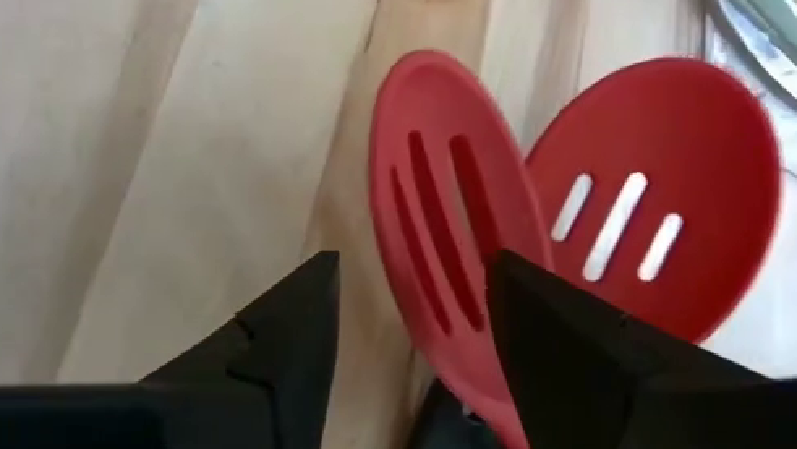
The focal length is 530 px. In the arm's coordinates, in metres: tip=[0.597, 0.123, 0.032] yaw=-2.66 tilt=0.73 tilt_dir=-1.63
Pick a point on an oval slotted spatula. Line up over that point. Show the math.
Oval slotted spatula: at (438, 224)
Where the gripper would land: (416, 281)
Error right in the picture ≈ 0.007 m
Error up in the picture ≈ 0.013 m
Picture right, in the arm's axes = (cos(yaw), sin(yaw)) = (cos(-2.66), sin(-2.66)) = (-0.886, -0.463)
Picture up, in the arm's axes = (-sin(yaw), cos(yaw)) = (0.463, -0.886)
Move = error right × picture right + error up × picture up = 0.007 × (-0.886, -0.463) + 0.013 × (0.463, -0.886) = (0.000, -0.015) m
New position = tip + move = (0.597, 0.123) + (0.000, -0.015) = (0.597, 0.108) m
Distance to move = √(0.000² + (-0.015)²) = 0.015 m
Lined up before moving (within 0.02 m)? 0.015 < 0.02, so yes
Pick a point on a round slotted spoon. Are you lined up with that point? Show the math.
Round slotted spoon: at (655, 208)
Where the gripper would land: (416, 281)
Error right in the picture ≈ 0.080 m
Error up in the picture ≈ 0.024 m
Picture right, in the arm's axes = (cos(yaw), sin(yaw)) = (cos(-2.66), sin(-2.66)) = (-0.886, -0.463)
Picture up, in the arm's axes = (-sin(yaw), cos(yaw)) = (0.463, -0.886)
Move = error right × picture right + error up × picture up = 0.080 × (-0.886, -0.463) + 0.024 × (0.463, -0.886) = (-0.060, -0.058) m
New position = tip + move = (0.597, 0.123) + (-0.060, -0.058) = (0.537, 0.065) m
Distance to move = √((-0.060)² + (-0.058)²) = 0.083 m
Lined up (within 0.02 m)? 0.083 ≥ 0.02, so no
